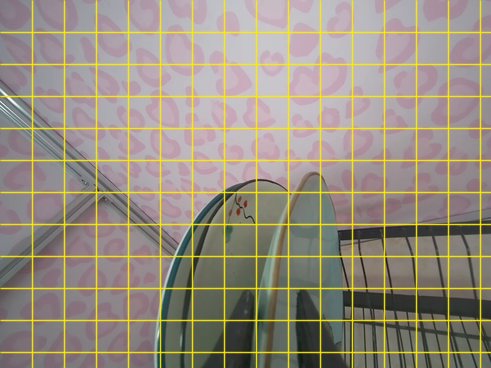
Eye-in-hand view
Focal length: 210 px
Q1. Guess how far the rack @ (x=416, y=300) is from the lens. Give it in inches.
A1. 13 inches

